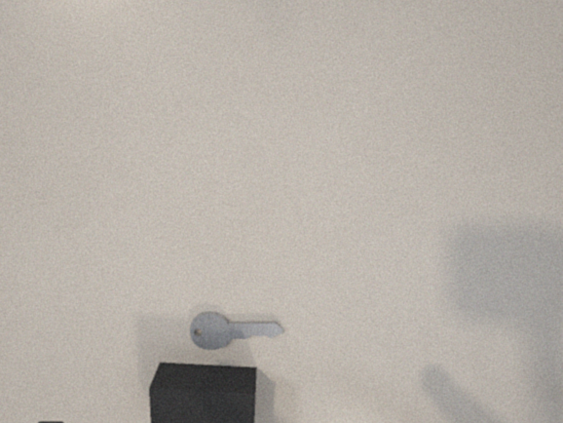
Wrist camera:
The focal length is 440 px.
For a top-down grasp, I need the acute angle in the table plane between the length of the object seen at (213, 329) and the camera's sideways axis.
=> Approx. 1 degree
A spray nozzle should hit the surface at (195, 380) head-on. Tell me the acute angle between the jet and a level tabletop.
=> Approx. 0 degrees
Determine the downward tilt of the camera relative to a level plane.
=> Approx. 75 degrees
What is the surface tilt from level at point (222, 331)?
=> Approx. 0 degrees
